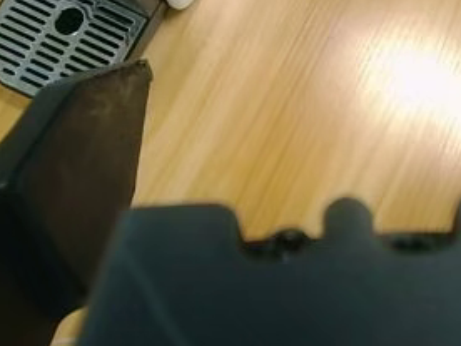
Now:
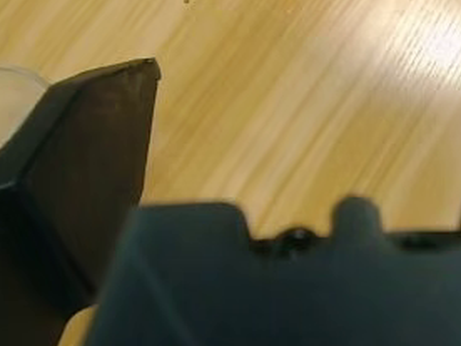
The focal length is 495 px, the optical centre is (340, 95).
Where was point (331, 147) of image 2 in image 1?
hidden
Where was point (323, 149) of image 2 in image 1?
out of view
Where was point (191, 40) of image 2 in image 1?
hidden
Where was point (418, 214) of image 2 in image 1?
out of view
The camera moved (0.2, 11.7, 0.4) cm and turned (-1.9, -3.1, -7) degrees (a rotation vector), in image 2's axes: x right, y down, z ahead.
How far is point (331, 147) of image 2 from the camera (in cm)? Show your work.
In image 1: hidden, so can't triangulate
Estimated depth ≈ 32.6 cm
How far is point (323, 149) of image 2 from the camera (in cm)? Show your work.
In image 1: out of view, so can't triangulate
Estimated depth ≈ 32.5 cm
